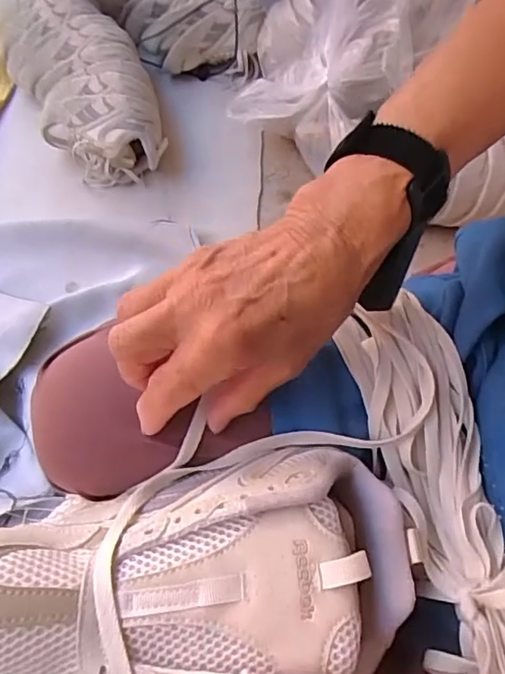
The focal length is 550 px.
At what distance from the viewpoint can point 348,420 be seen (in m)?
0.316

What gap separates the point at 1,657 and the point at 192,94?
3.597 feet

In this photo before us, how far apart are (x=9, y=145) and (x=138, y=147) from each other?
299 mm

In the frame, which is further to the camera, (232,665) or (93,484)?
(93,484)

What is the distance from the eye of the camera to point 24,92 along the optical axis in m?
1.097

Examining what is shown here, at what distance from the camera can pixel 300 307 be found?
0.248 m

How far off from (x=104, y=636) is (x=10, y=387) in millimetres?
615

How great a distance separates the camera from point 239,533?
245 mm

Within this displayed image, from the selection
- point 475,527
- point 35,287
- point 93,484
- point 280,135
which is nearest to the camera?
point 475,527

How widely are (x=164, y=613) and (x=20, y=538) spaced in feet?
0.243

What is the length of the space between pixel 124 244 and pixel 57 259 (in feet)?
0.371

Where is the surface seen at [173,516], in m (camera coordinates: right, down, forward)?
(-0.036, 0.082, 0.254)

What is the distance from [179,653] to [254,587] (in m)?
0.039

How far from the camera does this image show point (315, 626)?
9.11 inches

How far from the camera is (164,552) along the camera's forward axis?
9.56 inches

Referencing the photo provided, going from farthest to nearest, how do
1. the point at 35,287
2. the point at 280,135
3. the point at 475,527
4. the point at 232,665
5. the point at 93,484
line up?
the point at 280,135 → the point at 35,287 → the point at 93,484 → the point at 475,527 → the point at 232,665

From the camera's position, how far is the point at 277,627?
0.231 metres

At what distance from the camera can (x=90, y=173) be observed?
98.2 cm

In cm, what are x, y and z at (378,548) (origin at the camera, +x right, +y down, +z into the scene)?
(6.2, 10.4, 27.3)

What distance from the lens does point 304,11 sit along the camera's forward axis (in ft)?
3.245

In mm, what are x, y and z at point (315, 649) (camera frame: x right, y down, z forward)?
(26, 128, 230)

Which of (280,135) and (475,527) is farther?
(280,135)
